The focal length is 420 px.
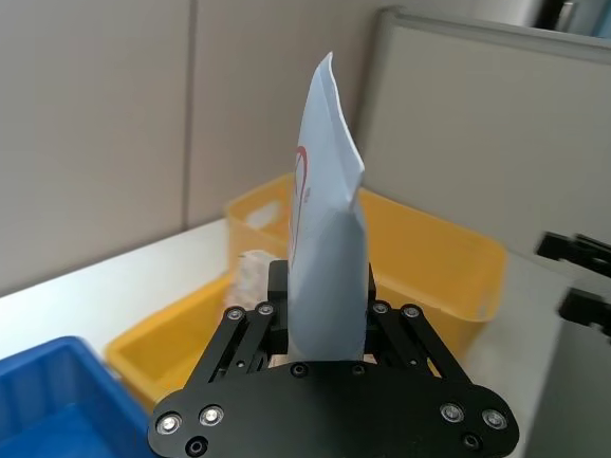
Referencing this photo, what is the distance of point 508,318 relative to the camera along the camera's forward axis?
561 mm

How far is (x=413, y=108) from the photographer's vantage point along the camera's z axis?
0.751 meters

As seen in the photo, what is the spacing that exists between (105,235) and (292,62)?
35.4 cm

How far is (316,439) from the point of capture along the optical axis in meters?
0.100

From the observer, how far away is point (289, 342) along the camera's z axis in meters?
0.144

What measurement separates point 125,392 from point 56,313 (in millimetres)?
182

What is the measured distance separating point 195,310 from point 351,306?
0.273 metres

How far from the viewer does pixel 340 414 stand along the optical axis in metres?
0.106

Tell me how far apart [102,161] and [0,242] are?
4.71 inches

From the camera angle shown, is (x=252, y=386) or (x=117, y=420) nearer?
(x=252, y=386)

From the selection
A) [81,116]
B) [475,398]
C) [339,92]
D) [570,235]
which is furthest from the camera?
[339,92]

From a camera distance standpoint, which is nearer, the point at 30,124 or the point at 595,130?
the point at 30,124

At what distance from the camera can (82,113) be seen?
390mm

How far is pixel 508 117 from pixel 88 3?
0.598 meters

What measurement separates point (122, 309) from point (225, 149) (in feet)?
0.835

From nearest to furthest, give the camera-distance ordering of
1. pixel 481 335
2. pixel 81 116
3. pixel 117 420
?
1. pixel 117 420
2. pixel 81 116
3. pixel 481 335

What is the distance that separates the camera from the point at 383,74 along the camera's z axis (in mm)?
767

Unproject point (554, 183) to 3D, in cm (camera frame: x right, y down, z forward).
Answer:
(39.0, -7.1, 64.7)

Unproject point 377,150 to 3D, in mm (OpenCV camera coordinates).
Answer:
(143, -155, 821)

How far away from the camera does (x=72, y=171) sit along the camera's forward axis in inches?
16.06

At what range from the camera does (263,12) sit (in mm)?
523

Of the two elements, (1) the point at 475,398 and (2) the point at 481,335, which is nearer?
(1) the point at 475,398

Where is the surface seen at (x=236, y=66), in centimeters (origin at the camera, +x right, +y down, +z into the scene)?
(-8.8, -20.7, 52.4)
